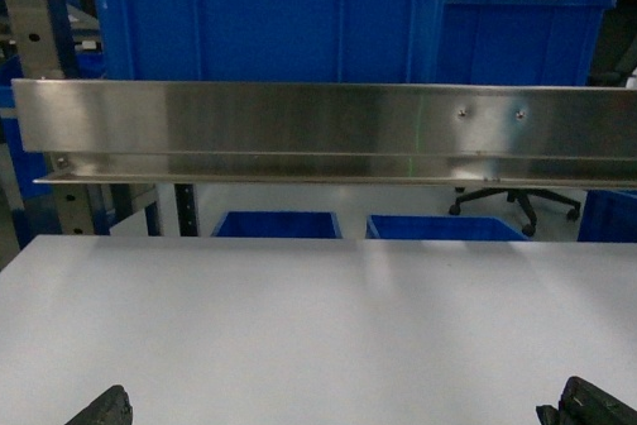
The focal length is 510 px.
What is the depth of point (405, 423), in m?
0.36
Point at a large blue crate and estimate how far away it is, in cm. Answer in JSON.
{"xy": [616, 216], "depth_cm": 104.1}
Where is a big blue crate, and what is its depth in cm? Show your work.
Position in the image: (172, 27)
Edge pixels: (101, 28), (439, 28)
Size in pixels = 439 - 101 = 338 px
True size ≈ 31.4 cm
Depth = focal length * true size / size in pixels = 510 * 31.4 / 338 = 47.4 cm
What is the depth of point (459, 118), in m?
0.49
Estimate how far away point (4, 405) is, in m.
0.37
